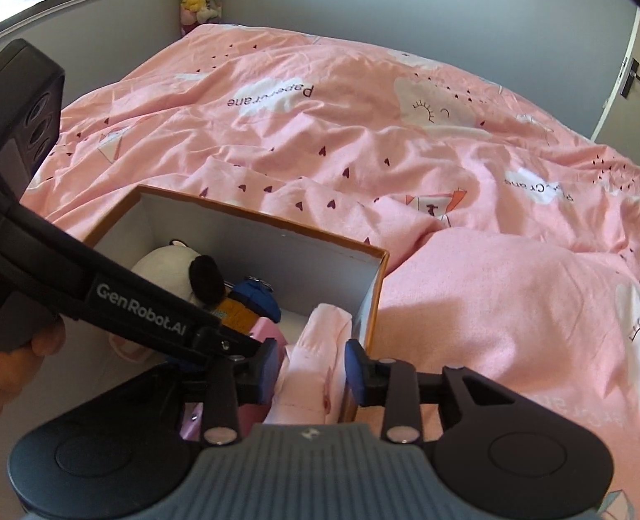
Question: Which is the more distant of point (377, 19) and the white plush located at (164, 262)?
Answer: Point (377, 19), by depth.

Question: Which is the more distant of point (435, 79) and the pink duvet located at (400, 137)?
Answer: Point (435, 79), by depth.

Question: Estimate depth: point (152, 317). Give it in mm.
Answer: Approximately 92 mm.

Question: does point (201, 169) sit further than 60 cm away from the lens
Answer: No

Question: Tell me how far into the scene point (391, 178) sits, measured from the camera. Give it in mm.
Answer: About 394 mm from the camera.

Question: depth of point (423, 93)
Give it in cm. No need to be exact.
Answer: That's 56 cm.

